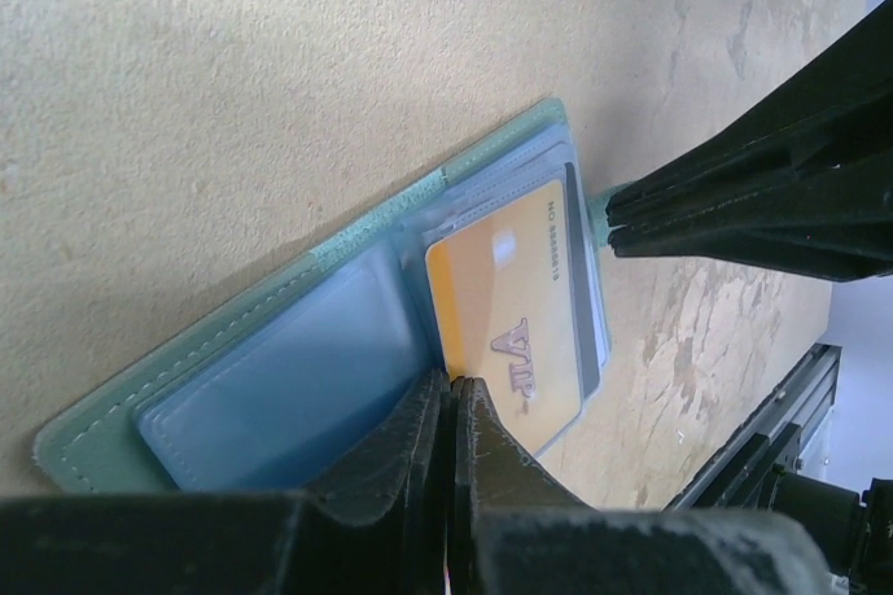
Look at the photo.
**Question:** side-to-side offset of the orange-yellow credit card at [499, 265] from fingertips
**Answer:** Right: 0.013 meters

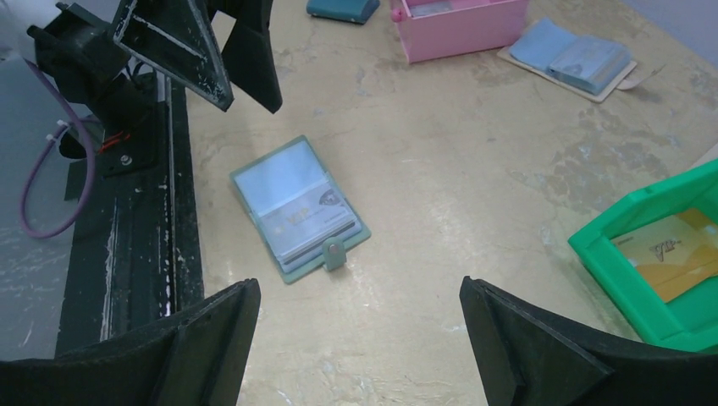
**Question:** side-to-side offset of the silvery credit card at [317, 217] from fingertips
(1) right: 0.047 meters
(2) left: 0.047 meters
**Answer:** (2)

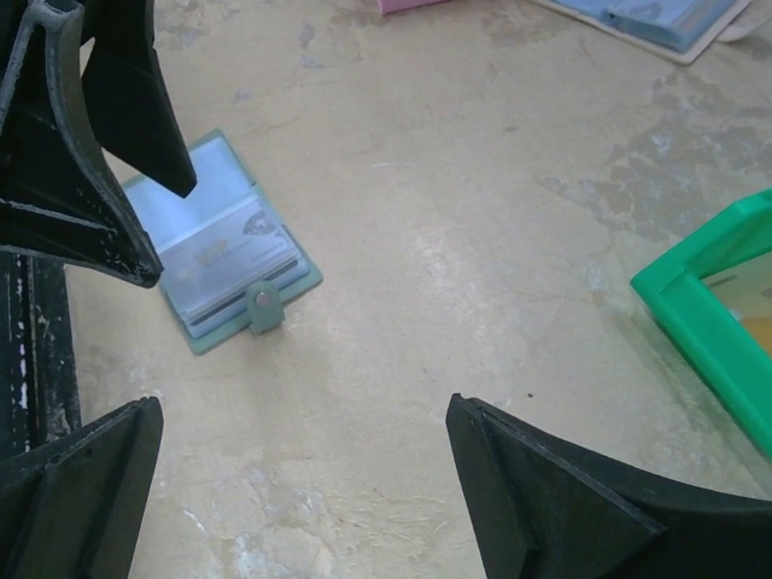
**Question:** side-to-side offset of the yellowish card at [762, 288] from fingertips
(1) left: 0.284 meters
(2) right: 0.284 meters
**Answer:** (2)

